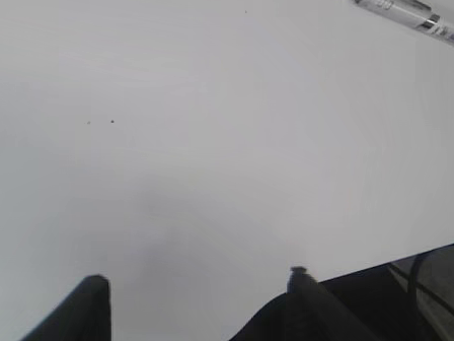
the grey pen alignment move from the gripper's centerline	right by 110 mm; up by 65 mm
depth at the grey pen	294 mm
